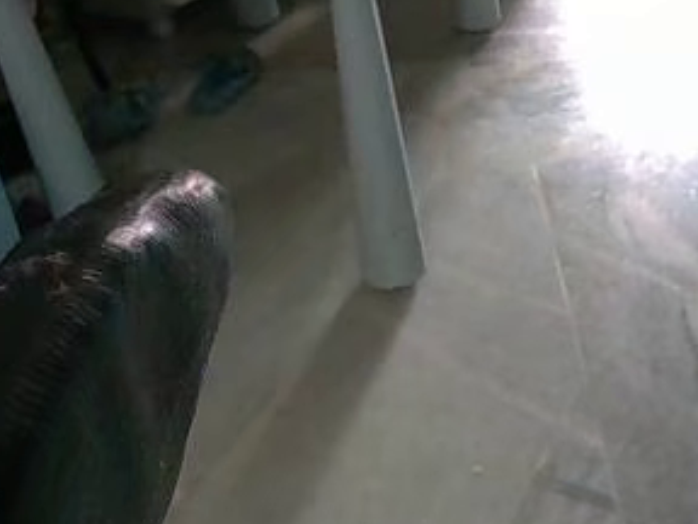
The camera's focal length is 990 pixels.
**In the actual world, the spot at pixel (670, 508) is how far from the spot at pixel (372, 481), in centimeters?**
In the real scene, the spot at pixel (670, 508) and the spot at pixel (372, 481) are separated by 29.5 centimeters, point to point.

**For this image, determine the depth of the spot at pixel (594, 510). Give it in centimeters.**
From the viewpoint of this photo, the spot at pixel (594, 510) is 95.2 centimeters away.

**Tell me the distance from the viewpoint to the spot at pixel (636, 238). Give it in centimeters.**
The spot at pixel (636, 238) has a depth from the camera of 121.0 centimeters.

**Tell me how far into the scene the spot at pixel (372, 481) sits, measured from the camera. Give it in centimeters.**
Along the camera's viewing axis, the spot at pixel (372, 481) is 101.9 centimeters out.

**Along the camera's optical axis, how much farther is the spot at pixel (393, 141) than the spot at pixel (670, 508), in centimeters?**
Measured from the camera, the spot at pixel (393, 141) sits behind the spot at pixel (670, 508) by 16.8 centimeters.

**What's the range from the camera to the spot at pixel (173, 466), in centimeters?**
From the look of it, the spot at pixel (173, 466) is 9.1 centimeters from the camera.

